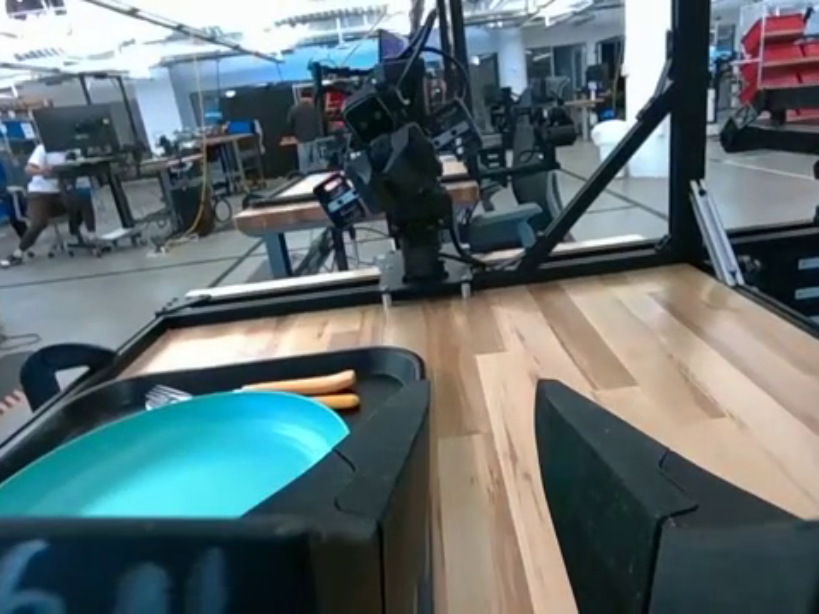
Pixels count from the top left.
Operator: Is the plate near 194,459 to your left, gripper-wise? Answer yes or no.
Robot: Yes.
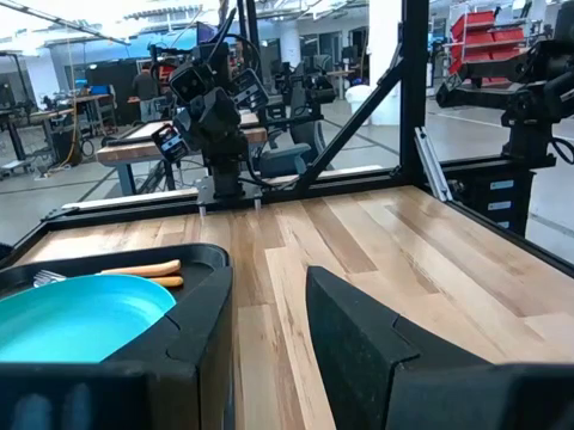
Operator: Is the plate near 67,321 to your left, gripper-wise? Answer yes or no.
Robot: Yes.
